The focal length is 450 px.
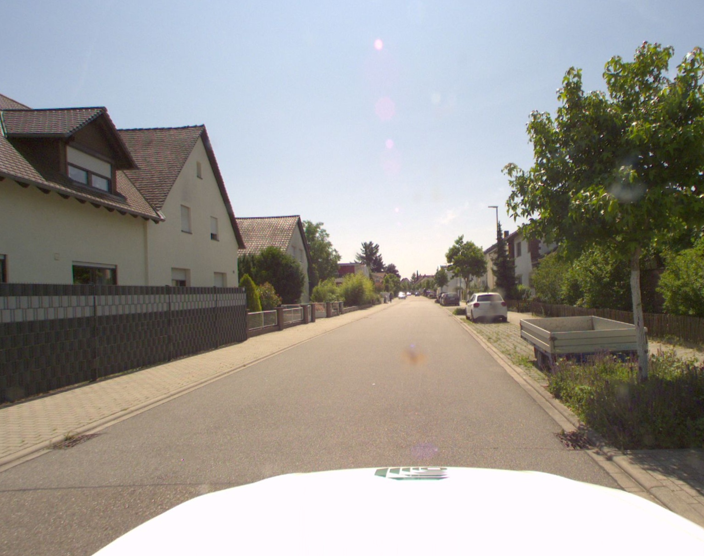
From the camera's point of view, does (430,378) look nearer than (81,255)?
Yes

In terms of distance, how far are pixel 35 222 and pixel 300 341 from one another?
7733 millimetres

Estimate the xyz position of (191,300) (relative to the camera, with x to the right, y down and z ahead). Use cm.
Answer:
(-431, 65, 1286)

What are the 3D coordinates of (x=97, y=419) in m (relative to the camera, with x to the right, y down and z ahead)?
(-3.33, 1.89, 6.31)

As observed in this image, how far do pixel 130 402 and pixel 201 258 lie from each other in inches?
568

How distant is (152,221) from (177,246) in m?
2.08

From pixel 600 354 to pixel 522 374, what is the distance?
163 cm

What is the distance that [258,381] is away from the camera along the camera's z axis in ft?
27.3

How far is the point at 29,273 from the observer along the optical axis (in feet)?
39.5

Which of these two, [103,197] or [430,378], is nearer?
[430,378]

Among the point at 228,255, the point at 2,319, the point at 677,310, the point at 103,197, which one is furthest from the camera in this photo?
the point at 228,255

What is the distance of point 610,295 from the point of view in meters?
15.2

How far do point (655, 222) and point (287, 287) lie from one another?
2744 centimetres

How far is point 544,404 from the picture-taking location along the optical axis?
5916 mm

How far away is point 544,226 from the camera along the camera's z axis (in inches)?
235

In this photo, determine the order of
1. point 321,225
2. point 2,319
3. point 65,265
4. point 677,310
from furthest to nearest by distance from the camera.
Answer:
1. point 321,225
2. point 65,265
3. point 677,310
4. point 2,319

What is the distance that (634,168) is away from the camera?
5.42 meters

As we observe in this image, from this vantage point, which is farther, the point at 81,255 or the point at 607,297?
the point at 607,297

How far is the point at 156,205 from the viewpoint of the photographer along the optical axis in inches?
683

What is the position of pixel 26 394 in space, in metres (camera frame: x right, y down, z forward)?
(-5.09, 1.85, 7.68)

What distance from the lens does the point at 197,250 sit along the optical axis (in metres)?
20.8

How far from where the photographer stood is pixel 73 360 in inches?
346

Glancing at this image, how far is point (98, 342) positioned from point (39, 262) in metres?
4.48
